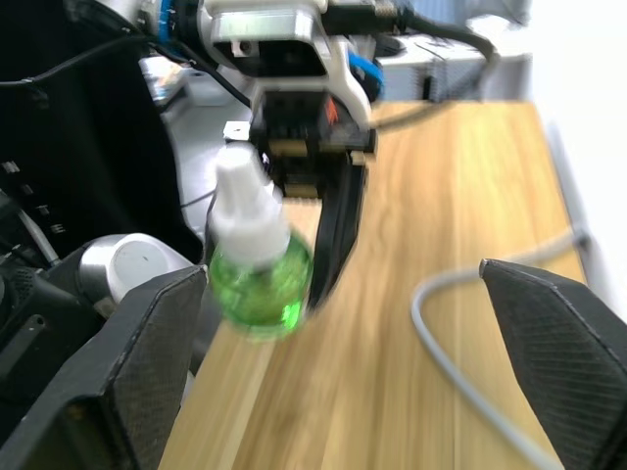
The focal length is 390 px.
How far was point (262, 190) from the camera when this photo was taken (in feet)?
0.394

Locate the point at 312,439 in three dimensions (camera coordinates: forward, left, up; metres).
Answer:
(0.256, 0.000, -0.135)

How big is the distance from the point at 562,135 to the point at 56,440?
0.589 m

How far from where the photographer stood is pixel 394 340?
0.297 m

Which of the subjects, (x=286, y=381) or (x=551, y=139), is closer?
(x=286, y=381)

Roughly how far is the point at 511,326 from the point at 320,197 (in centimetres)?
13.4

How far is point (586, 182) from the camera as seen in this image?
39.5 cm

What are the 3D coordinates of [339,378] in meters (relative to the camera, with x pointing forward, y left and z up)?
(0.282, -0.020, -0.104)

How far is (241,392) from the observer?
0.934ft

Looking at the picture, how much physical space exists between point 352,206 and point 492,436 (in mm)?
184

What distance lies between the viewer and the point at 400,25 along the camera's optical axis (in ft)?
0.466

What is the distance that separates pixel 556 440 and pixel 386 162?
0.409m

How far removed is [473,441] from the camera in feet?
0.797

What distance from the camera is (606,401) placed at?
0.061 metres

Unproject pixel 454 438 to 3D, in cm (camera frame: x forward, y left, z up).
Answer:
(24.5, -9.2, -13.0)

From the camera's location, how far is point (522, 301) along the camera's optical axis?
8.5 centimetres

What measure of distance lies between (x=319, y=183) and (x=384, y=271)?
166 mm

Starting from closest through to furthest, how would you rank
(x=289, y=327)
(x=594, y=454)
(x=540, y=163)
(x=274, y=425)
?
(x=594, y=454) → (x=289, y=327) → (x=274, y=425) → (x=540, y=163)

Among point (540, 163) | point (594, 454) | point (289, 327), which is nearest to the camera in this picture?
point (594, 454)

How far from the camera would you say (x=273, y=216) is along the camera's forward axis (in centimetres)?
12.6

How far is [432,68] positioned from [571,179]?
481 mm

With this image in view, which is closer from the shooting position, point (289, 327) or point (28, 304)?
point (289, 327)
